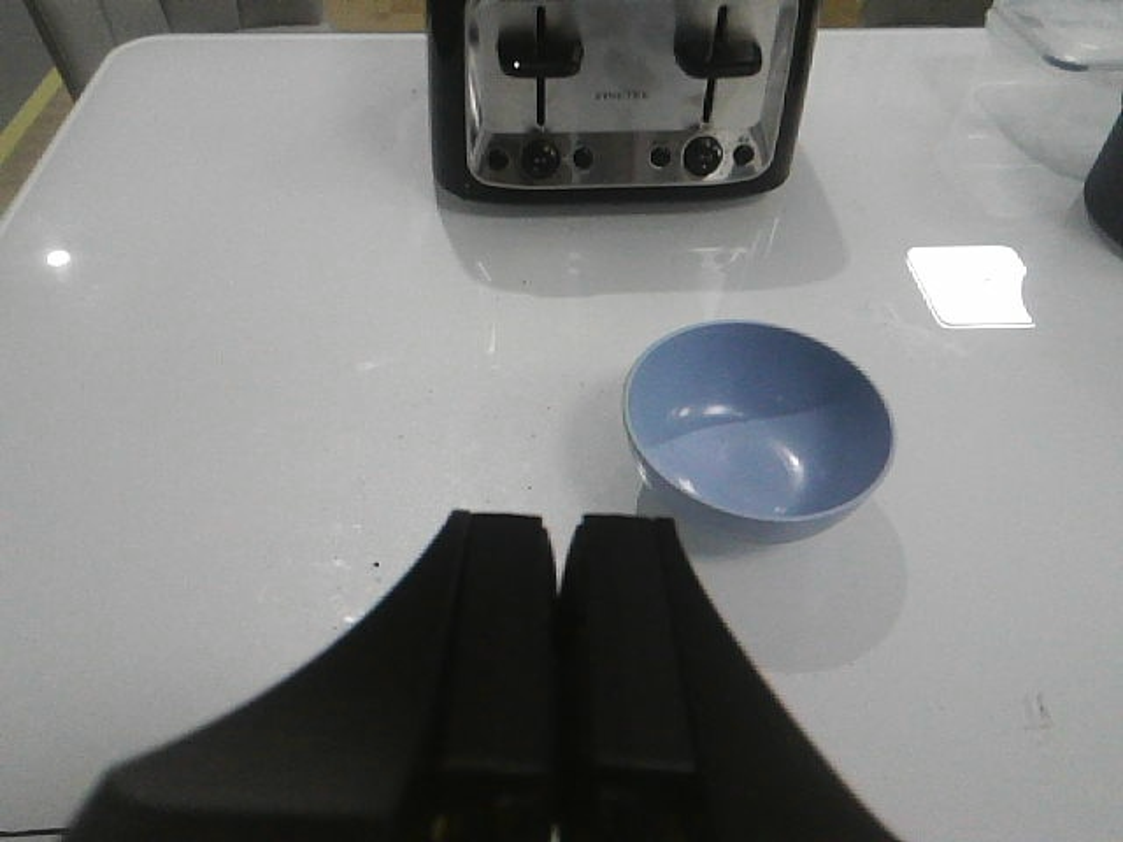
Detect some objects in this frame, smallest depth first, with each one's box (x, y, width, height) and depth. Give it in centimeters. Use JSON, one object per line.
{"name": "black object", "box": [67, 512, 828, 330], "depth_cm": 7.8}
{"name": "blue bowl", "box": [625, 321, 268, 221], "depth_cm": 48.2}
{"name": "black object", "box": [497, 7, 86, 72], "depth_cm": 55.0}
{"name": "black object", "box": [674, 5, 89, 76], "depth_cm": 56.1}
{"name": "black and silver toaster", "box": [428, 0, 390, 202], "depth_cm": 58.0}
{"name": "black object", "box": [521, 139, 41, 40], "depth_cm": 60.2}
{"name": "black object", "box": [684, 135, 39, 42], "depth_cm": 60.8}

